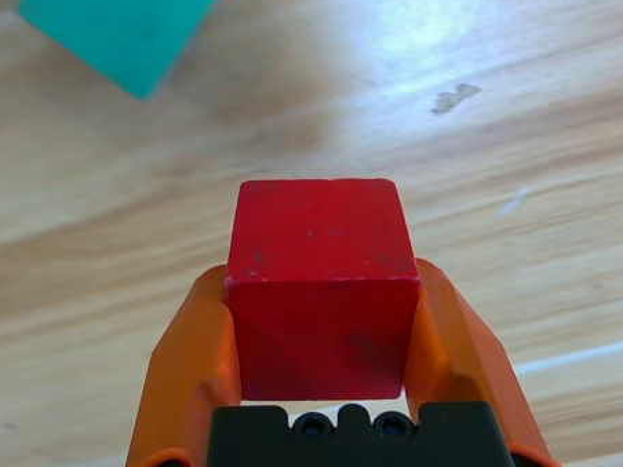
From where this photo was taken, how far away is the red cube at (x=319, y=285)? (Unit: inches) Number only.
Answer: 4.4
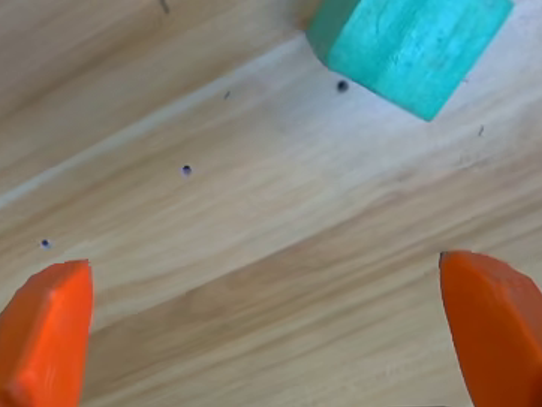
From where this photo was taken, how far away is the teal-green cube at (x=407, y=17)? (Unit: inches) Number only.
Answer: 6.8
